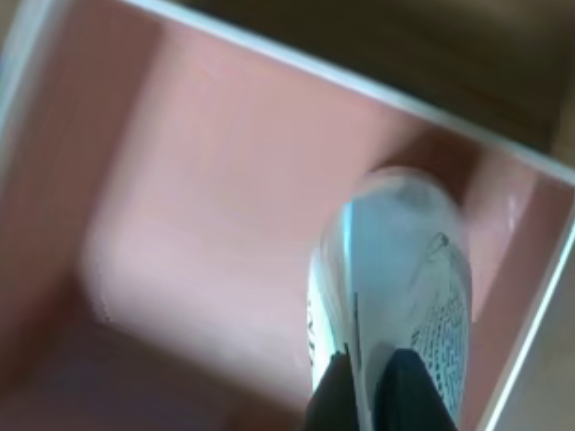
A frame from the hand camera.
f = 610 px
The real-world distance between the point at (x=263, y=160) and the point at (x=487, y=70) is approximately 11cm.
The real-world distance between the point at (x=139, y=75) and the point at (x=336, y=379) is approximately 23cm.
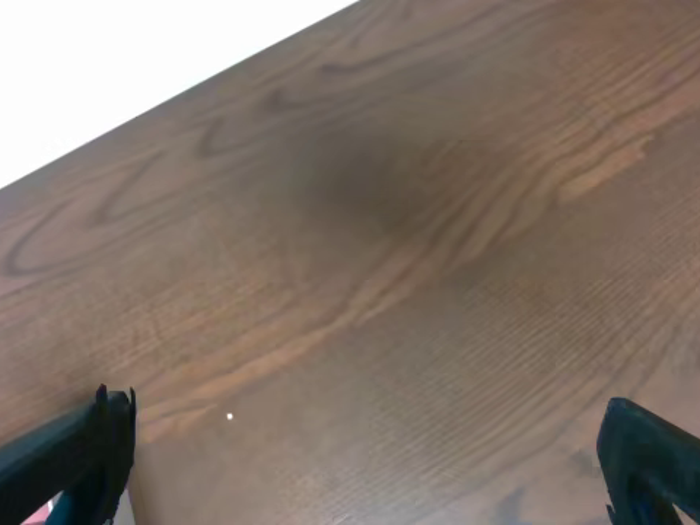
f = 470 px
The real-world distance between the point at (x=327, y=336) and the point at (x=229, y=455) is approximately 13cm.
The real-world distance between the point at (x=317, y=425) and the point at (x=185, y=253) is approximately 22cm.
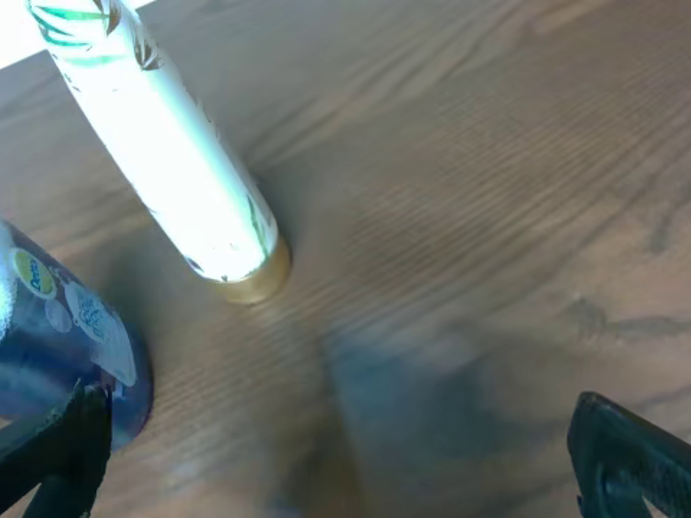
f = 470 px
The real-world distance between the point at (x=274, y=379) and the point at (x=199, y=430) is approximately 4cm.
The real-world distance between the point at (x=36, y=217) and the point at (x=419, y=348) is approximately 29cm.
